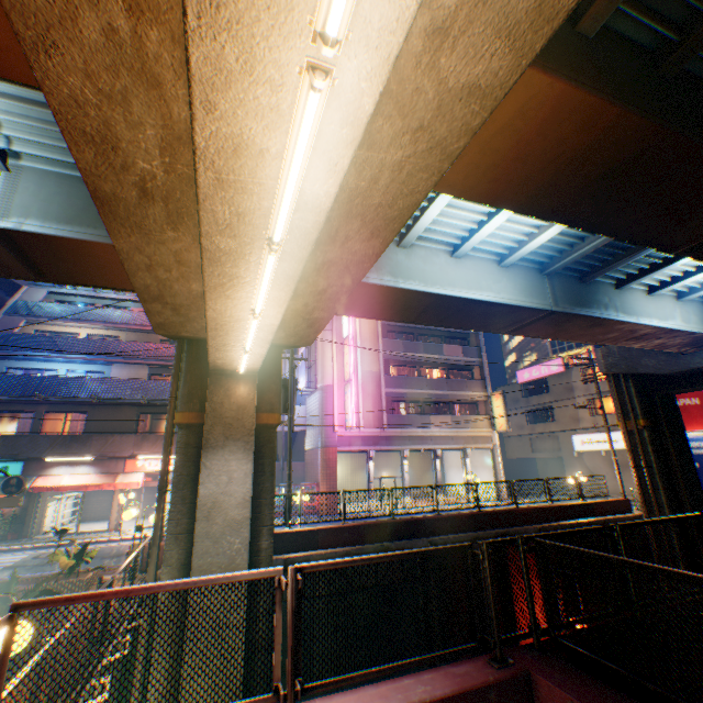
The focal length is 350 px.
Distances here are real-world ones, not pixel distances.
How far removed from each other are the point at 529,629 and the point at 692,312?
1565 cm

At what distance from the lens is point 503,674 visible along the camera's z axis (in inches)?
155

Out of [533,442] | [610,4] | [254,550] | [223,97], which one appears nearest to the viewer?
[223,97]

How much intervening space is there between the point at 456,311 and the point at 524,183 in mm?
5334

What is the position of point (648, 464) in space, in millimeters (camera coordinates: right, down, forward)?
(15242, 5776, 18031)

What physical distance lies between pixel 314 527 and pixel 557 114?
1416cm

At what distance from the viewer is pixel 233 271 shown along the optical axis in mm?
5570

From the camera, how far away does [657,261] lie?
11.4m

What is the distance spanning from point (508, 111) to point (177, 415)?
1116cm

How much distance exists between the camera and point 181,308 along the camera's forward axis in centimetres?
823

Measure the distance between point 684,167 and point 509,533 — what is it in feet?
50.8

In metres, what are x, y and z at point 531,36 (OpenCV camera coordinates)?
(1.59, -2.79, 3.12)

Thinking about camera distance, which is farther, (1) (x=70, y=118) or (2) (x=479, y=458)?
(2) (x=479, y=458)

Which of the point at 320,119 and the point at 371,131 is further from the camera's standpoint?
the point at 371,131

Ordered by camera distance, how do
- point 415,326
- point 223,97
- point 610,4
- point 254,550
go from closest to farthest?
point 223,97 < point 610,4 < point 254,550 < point 415,326

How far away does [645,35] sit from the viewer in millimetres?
5332

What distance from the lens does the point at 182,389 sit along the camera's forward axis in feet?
36.9

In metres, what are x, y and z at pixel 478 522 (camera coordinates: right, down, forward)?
(5.83, 7.85, 16.16)

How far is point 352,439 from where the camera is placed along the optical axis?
2612cm

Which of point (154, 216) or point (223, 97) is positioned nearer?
point (223, 97)

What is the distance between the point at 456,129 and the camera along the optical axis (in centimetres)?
397

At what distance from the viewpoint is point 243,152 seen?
11.3ft

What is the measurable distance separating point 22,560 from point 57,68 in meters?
20.3
